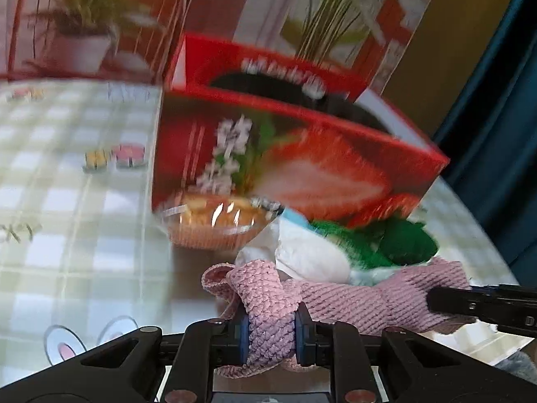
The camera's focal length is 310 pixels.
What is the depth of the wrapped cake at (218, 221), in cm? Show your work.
True span ≈ 4.2 cm
Opposite edges: (214, 250), (222, 195)
Span in pixels = √((222 − 214)² + (250 − 195)²) = 56 px
Distance from the camera = focal length × true span ÷ span in pixels = 310 × 4.2 ÷ 56 = 23.2 cm
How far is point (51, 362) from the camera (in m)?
0.15
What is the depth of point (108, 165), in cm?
29.2
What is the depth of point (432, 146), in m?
0.32
